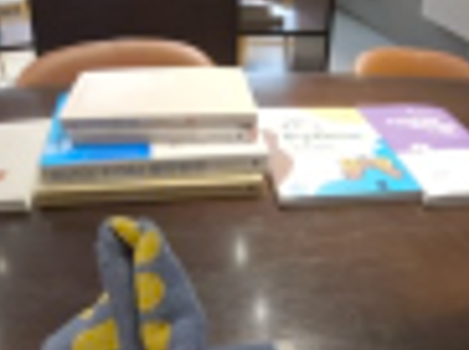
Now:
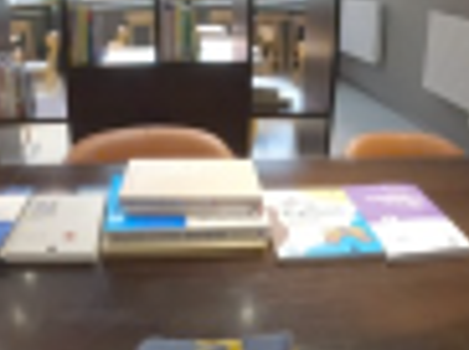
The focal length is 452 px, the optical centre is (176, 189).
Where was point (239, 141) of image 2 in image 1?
[226, 58]
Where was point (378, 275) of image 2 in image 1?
[416, 223]
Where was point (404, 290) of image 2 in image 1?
[452, 246]
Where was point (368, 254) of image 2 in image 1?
[400, 194]
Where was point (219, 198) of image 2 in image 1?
[197, 117]
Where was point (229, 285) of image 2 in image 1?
[212, 240]
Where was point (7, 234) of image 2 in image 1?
out of view
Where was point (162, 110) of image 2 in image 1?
[138, 30]
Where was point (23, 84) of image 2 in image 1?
out of view
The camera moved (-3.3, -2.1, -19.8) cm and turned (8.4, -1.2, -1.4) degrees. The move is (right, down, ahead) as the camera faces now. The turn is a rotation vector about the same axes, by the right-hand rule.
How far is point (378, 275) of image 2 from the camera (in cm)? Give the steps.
In image 1: (416, 223)
Lens distortion: too large to triangulate
Estimated depth ~ 64.1 cm
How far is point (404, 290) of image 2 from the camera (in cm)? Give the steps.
In image 1: (452, 246)
Lens distortion: too large to triangulate
Estimated depth ~ 60.3 cm
